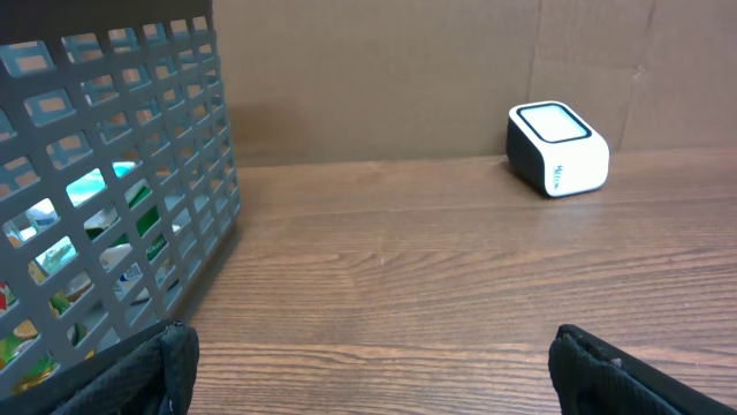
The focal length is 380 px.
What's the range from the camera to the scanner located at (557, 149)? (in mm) 450
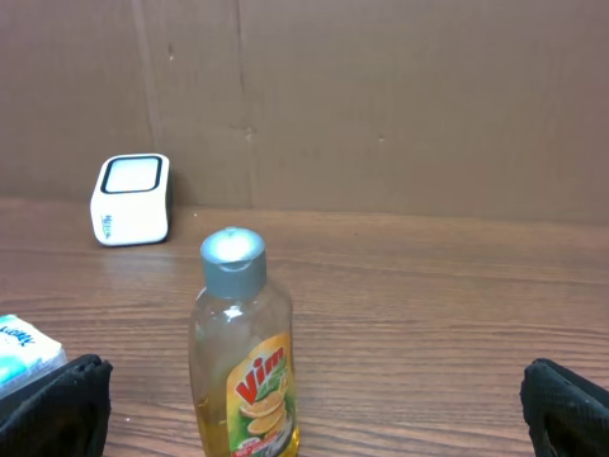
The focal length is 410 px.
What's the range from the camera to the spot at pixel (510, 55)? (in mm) 505
